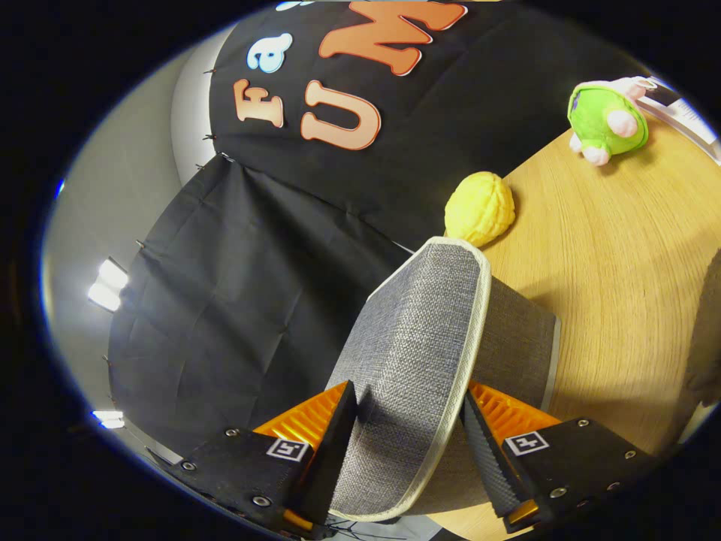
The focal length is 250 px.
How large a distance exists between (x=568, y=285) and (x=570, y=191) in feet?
0.645

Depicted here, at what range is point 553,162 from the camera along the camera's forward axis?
1.103 ft

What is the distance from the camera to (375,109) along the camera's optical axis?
0.590m

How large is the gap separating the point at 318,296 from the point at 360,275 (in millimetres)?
198

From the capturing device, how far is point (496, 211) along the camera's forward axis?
1.220 ft

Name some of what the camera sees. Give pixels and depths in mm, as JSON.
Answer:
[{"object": "storage box", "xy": [520, 346], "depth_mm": 169}, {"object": "grey lid", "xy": [415, 353], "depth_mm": 129}]

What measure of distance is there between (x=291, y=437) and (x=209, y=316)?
40.91 inches

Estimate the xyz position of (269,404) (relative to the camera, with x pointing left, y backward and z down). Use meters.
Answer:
(0.400, -0.812, 0.605)

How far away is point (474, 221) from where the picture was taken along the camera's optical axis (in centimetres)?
39.7

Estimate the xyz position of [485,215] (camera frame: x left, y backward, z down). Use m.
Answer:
(-0.214, -0.381, -0.114)

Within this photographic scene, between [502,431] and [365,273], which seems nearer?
[502,431]

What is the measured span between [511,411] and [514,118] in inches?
27.04

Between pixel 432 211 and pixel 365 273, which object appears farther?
pixel 365 273

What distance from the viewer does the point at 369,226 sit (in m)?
1.089

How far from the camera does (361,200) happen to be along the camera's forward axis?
103.0cm

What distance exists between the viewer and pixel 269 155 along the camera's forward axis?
1007mm

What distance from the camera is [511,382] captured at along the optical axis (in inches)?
5.95

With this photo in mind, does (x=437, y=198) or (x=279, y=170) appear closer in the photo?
(x=437, y=198)
